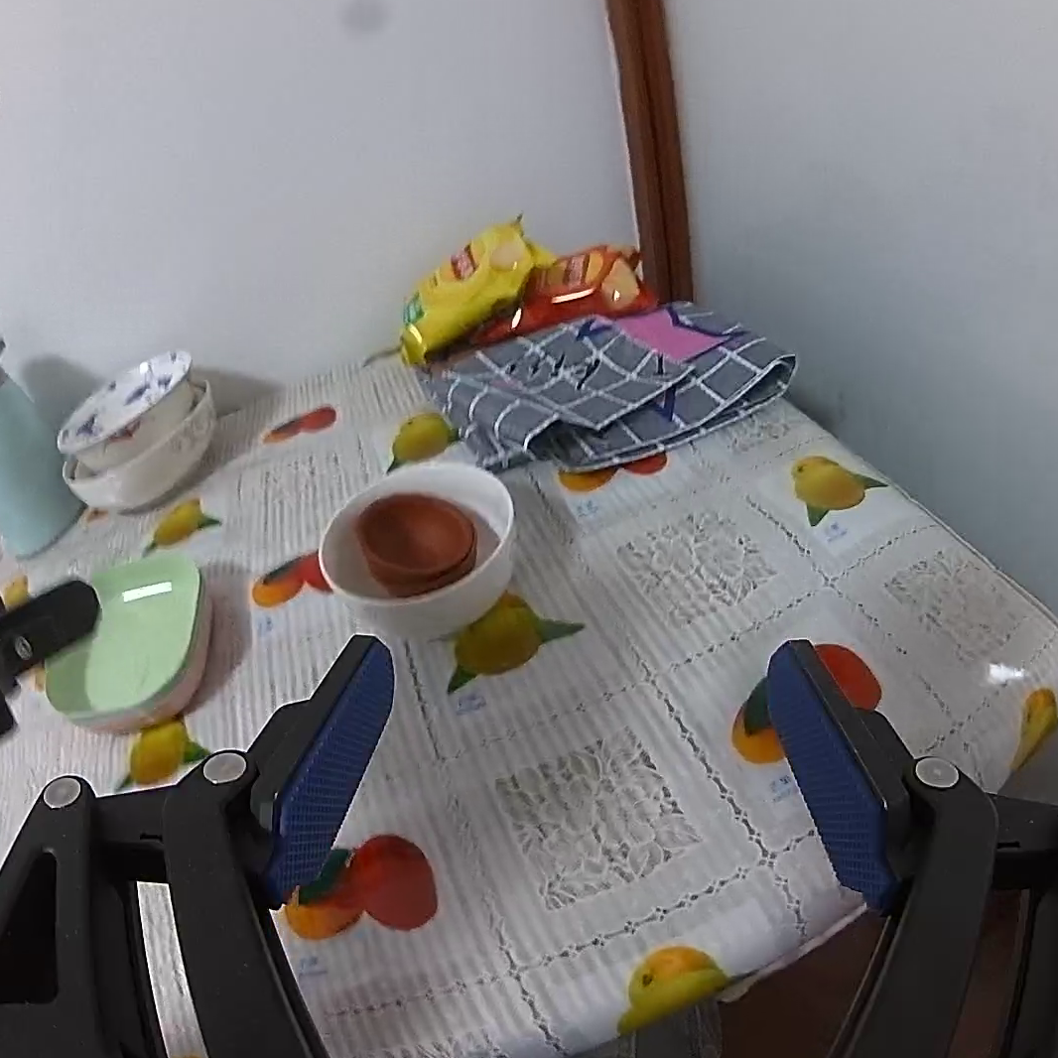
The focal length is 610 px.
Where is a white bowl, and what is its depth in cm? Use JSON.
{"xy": [141, 479], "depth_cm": 47.1}
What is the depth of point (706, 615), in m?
0.35
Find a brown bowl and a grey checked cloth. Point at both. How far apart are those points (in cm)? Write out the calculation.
Brown bowl: pixel (417, 543), depth ≈ 36.5 cm
Grey checked cloth: pixel (582, 395), depth ≈ 49.6 cm
Offset across the image ≈ 14.9 cm
Depth offset = 49.6 - 36.5 = 13.1 cm
Distance = √(offset across the image² + depth offset²) = √(14.9² + 13.1²) = 19.8 cm
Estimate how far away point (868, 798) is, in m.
0.07
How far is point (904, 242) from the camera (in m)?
0.44
